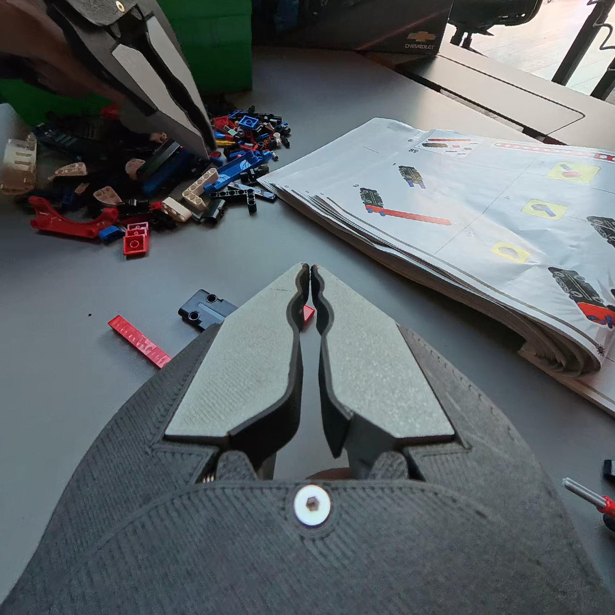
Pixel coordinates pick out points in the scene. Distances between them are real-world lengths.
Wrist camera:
the spot at x=247, y=80–the spot at x=56, y=496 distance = 456 mm
closest to lens, the spot at x=247, y=80 or the spot at x=153, y=158 = the spot at x=153, y=158
closest between the spot at x=285, y=449 and the spot at x=422, y=383 = the spot at x=422, y=383
the spot at x=56, y=496 distance from lens = 148 mm
